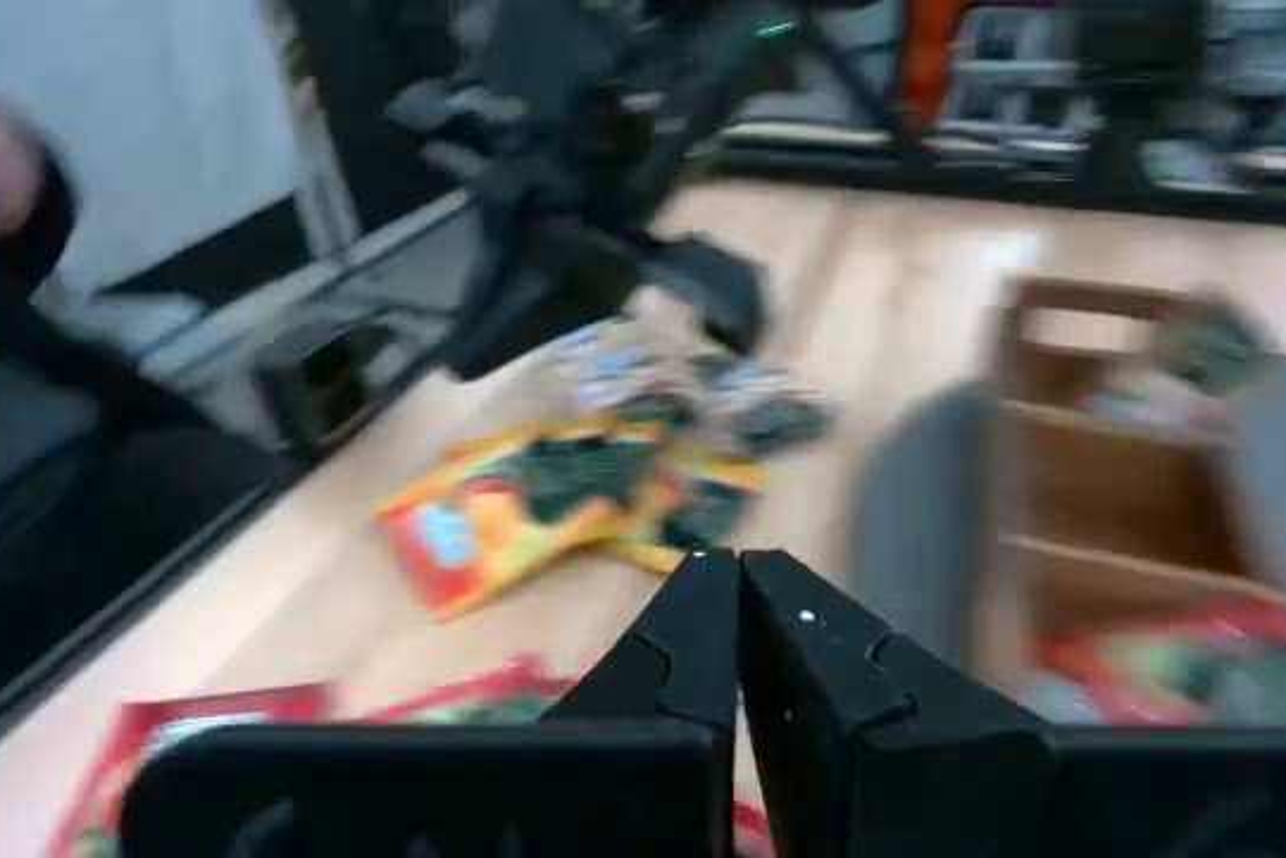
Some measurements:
the orange packet at (x=525, y=499) end-to-end length: 0.116 m
